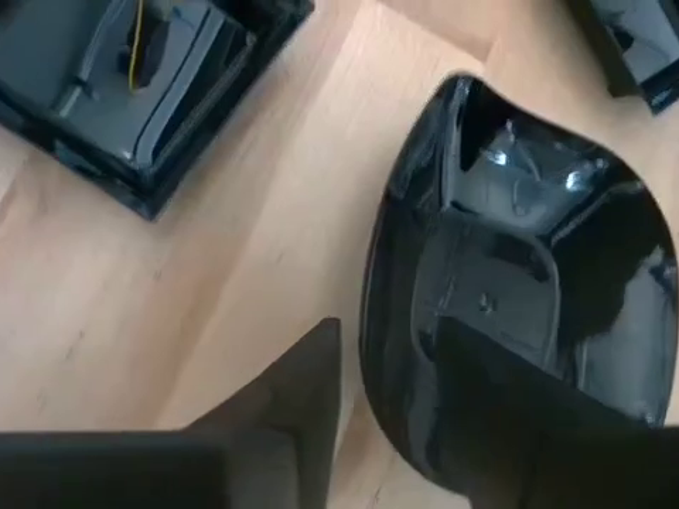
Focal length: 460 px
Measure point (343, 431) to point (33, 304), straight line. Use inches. About 3in
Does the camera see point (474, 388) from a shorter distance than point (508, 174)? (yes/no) Yes
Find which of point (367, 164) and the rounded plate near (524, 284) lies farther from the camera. Point (367, 164)
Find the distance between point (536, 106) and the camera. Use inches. About 5in
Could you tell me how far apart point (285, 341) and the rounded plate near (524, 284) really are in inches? About 2in
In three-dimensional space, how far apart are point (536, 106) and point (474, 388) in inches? About 4in
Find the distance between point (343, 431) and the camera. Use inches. About 4in
